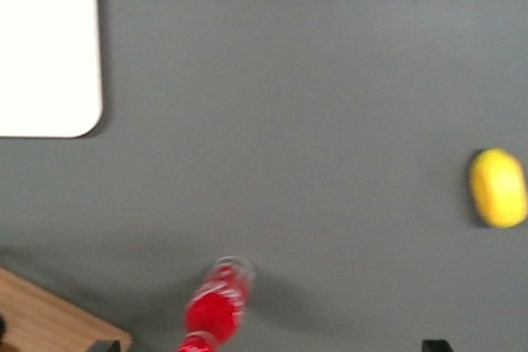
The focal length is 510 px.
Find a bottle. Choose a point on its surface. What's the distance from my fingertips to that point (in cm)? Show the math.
Where the fingertips would meet: at (266, 350), depth ≈ 15.5 cm
Bottle: at (214, 317), depth ≈ 46.2 cm
Forward = object depth - fingertip depth = 46.2 - 15.5 = 30.7 cm
Right of the fingertips ≈ -6.6 cm
Down from the fingertips ≈ 7.5 cm
Distance = √(forward² + right² + down²) = √(30.7² + (-6.6)² + 7.5²) = 32.3 cm
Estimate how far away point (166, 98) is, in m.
0.561
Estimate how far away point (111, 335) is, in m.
0.582
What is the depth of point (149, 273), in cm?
59.5
